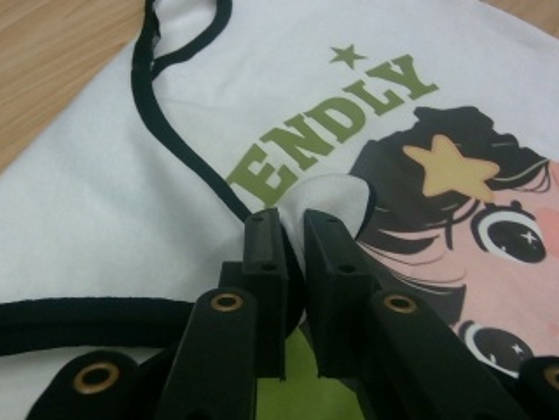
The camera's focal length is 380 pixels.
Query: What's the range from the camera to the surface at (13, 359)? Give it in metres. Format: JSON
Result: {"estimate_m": 0.092}
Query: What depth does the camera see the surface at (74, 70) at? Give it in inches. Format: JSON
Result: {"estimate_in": 7.5}
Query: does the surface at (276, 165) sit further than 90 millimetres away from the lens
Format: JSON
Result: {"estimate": true}
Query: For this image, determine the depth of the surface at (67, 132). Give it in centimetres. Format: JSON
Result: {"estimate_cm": 15.5}
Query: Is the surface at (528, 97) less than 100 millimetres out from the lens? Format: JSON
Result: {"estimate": false}
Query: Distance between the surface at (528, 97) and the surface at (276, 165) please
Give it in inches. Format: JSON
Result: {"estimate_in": 5.1}
